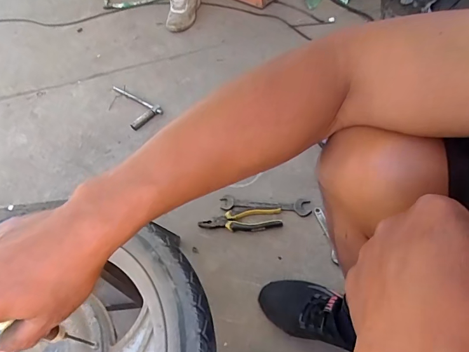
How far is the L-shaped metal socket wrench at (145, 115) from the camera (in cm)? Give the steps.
Opposite edges: (113, 86), (140, 128)
Actual span parallel to the image plane ≈ 16.0 cm
Span in pixels = √((140 - 113)² + (128 - 86)²) = 50 px
Focal length ≈ 360 px
Distance = focal length × actual span / span in pixels = 360 × 16.0 / 50 = 115.2 cm
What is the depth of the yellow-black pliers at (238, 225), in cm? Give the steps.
Opposite edges: (198, 226), (279, 219)
Actual span parallel to the image plane ≈ 18.9 cm
Span in pixels = √((279 - 198)² + (226 - 219)²) = 81 px
Distance = focal length × actual span / span in pixels = 360 × 18.9 / 81 = 84.0 cm
